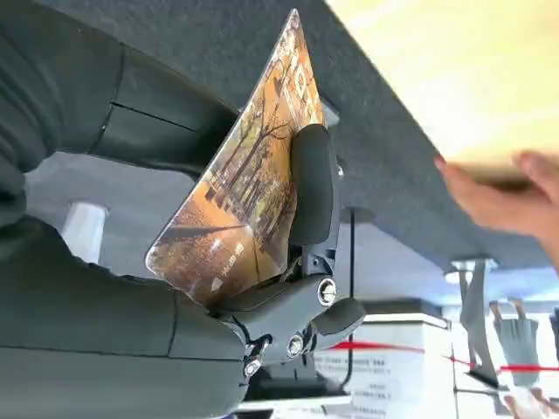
In camera coordinates, the spot at (434,23) has a depth of 23 centimeters.
The spot at (528,167) and the spot at (434,23) sit about 20 centimeters from each other.
The spot at (528,167) lies at roughly 36 centimeters from the camera.
The spot at (372,27) is at a depth of 24 centimeters.
Along the camera's viewing axis, the spot at (466,168) is 39 centimeters out.
The estimated depth of the spot at (499,18) from the camera is 23 centimeters.
